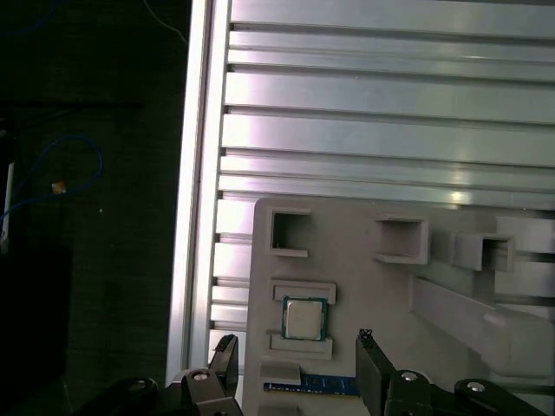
camera depth of the spot at pixel <429, 354> (centimeters): 30.3
depth reading for the spot at pixel <168, 130> (centimeters): 121.0
straight-line distance the spot at pixel <21, 94> to the spot at pixel <290, 54> (centimeters): 132.6
farthest of the spot at pixel <395, 316> and the spot at pixel <21, 94>: spot at pixel <21, 94>
farthest of the spot at pixel <290, 54> and the spot at pixel <164, 240>: spot at pixel <164, 240>
lens-to-spot at pixel <75, 373> distance (centimeters): 117.4
est. distance the spot at pixel <164, 240> to the spot at pixel <395, 316> (centimeters): 102.0
